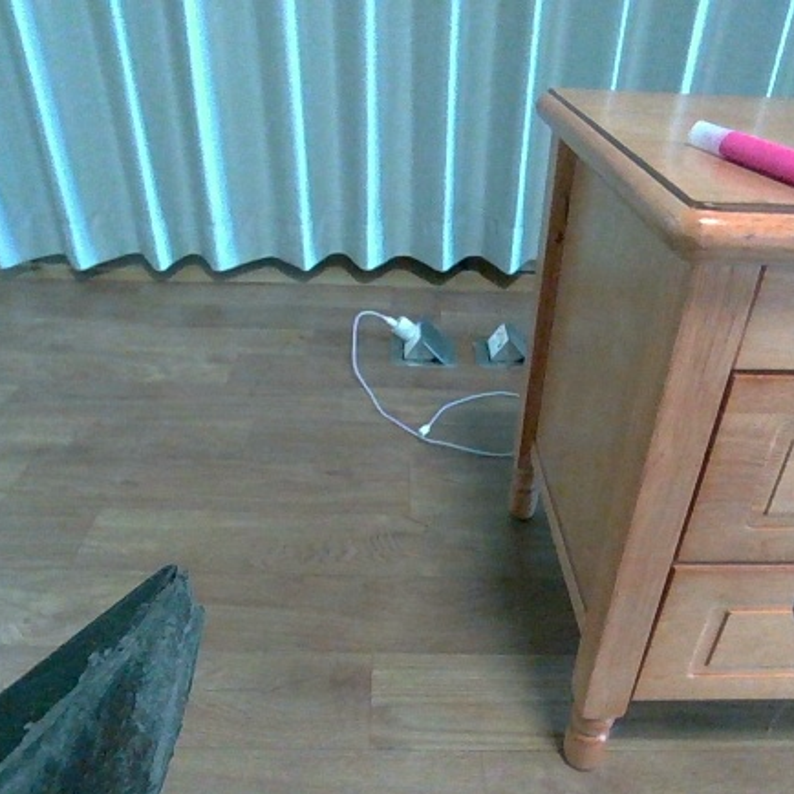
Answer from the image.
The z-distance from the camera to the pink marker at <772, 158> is 41.2 cm.
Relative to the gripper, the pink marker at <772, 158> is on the right.
